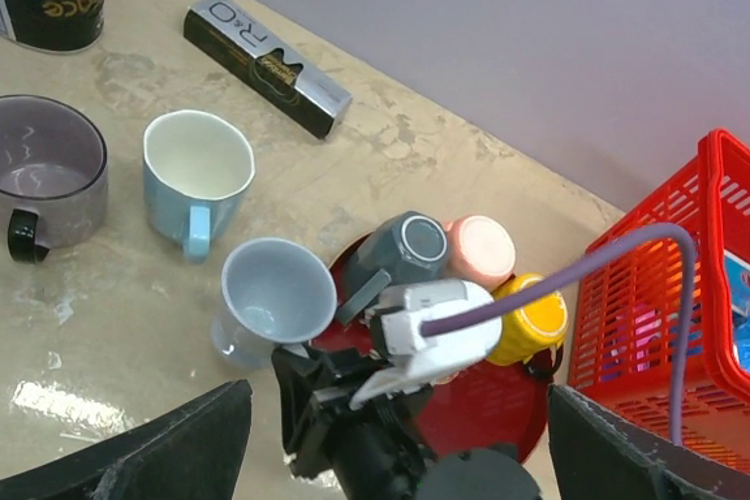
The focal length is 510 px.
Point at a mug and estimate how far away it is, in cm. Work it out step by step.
Location: (198, 158)
Endpoints: (157, 230), (220, 119)
Size in pixels = √((220 - 157)² + (230 - 119)²) = 128 px
True size ≈ 11.0 cm
Distance from the camera = focal length × true size / size in pixels = 510 × 11.0 / 128 = 43.8 cm
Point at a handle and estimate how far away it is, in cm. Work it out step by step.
Location: (24, 249)
Endpoints: (28, 211), (28, 262)
Size in pixels = 262 - 211 = 51 px
True size ≈ 3.6 cm
Distance from the camera = focal length × true size / size in pixels = 510 × 3.6 / 51 = 36.0 cm
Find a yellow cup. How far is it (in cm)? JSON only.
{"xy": [534, 327], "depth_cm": 53.3}
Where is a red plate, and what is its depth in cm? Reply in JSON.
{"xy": [490, 405], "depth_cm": 57.9}
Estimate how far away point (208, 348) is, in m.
0.457
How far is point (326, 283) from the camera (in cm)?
39.8
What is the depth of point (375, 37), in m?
0.647
